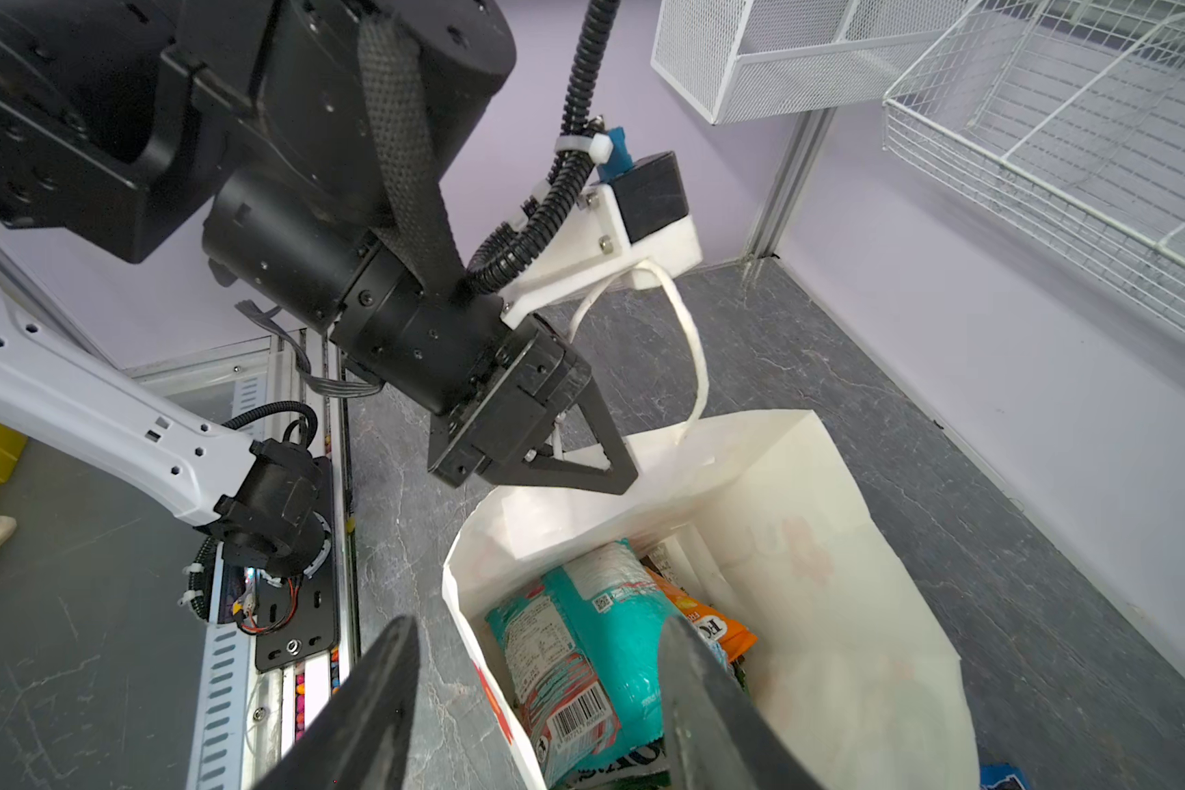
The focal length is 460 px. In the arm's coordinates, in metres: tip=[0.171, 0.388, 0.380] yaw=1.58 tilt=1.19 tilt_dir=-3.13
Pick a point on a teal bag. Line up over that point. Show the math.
Teal bag: pixel (589, 646)
Spot straight below the gripper: (531, 749)
Offset right in the picture ≈ 0.036 m
Offset up in the picture ≈ 0.049 m
Picture right, in the arm's axes = (cos(yaw), sin(yaw)) = (cos(1.58), sin(1.58)) = (-0.009, 1.000)
Picture up, in the arm's axes = (-sin(yaw), cos(yaw)) = (-1.000, -0.009)
Move = offset right × picture right + offset up × picture up = 0.036 × (-0.009, 1.000) + 0.049 × (-1.000, -0.009) = (-0.049, 0.036) m
Goal = tip + move = (0.171, 0.388) + (-0.049, 0.036) = (0.122, 0.424) m
Length of the move = √((-0.049)² + 0.036²) = 0.061 m
Lined up before the move (within 0.02 m)? 0.061 ≥ 0.02, so no
